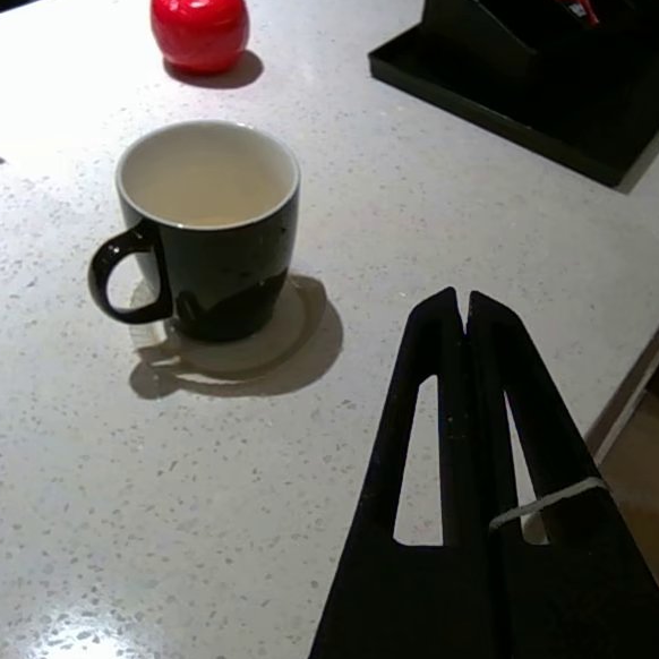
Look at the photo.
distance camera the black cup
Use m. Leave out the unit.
0.348
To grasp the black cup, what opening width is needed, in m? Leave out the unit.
0.085
